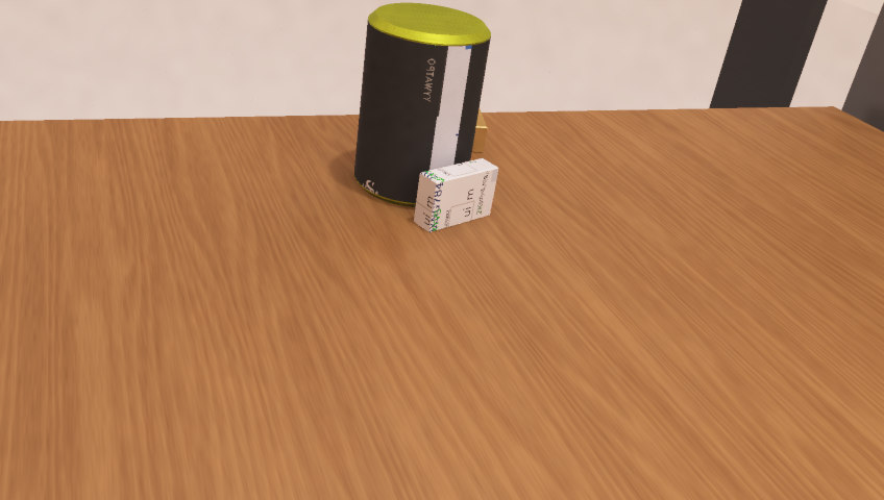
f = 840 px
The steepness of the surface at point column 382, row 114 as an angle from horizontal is 90°.
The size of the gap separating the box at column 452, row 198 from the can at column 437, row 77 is 0.006 m.
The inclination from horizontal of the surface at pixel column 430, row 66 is 90°.
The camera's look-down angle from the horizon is 30°.
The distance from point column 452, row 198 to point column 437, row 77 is 0.071 m.
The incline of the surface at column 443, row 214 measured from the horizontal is 90°.
